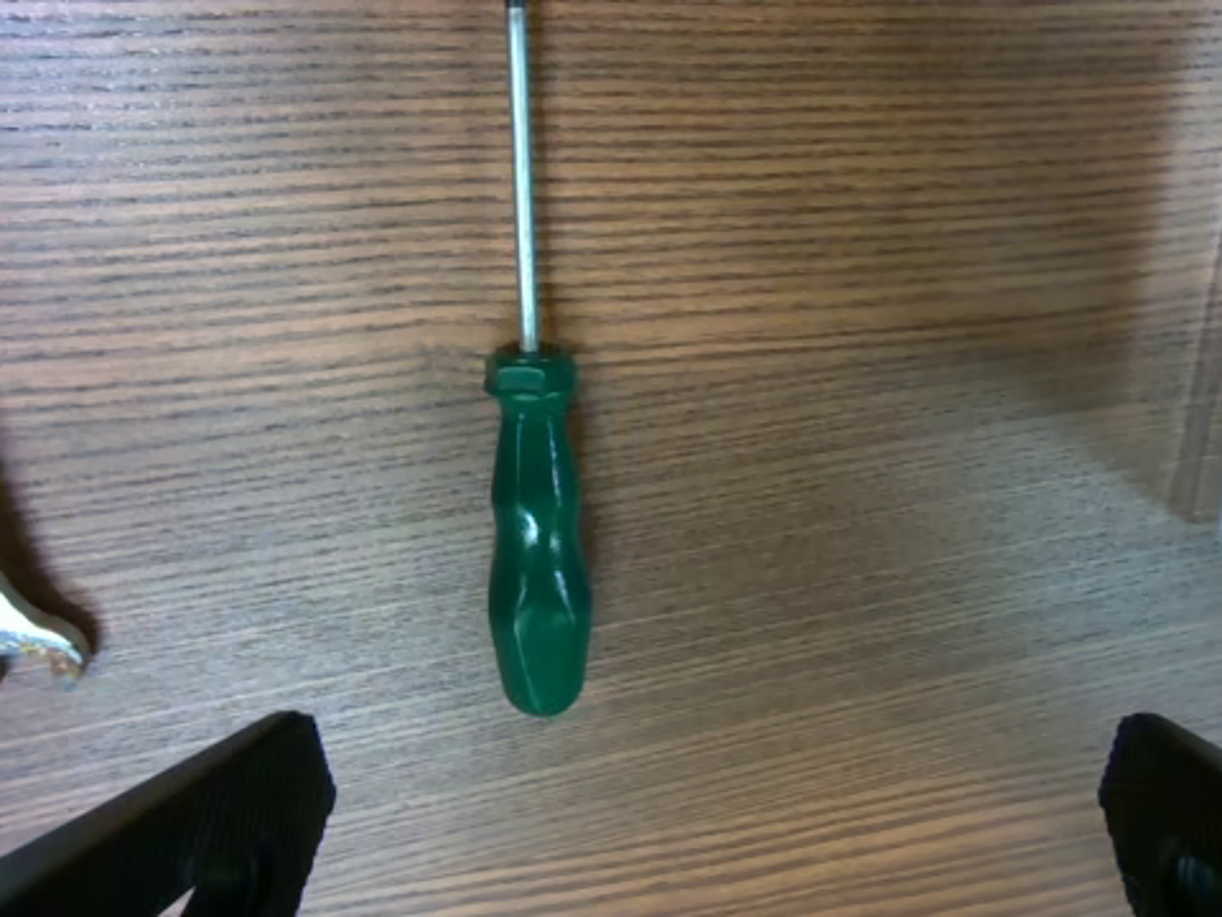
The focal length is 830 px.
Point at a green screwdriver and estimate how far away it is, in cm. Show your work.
Pixel: (535, 576)
Edges: (489, 358), (568, 357)
Apparent span = √((568 - 489)² + (358 - 357)²) = 79 px
Actual span ≈ 1.3 cm
Distance from the camera = focal length · actual span / apparent span = 830 · 1.3 / 79 = 13.7 cm
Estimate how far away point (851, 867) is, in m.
0.223
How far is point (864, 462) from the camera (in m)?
0.173
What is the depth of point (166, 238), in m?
0.130
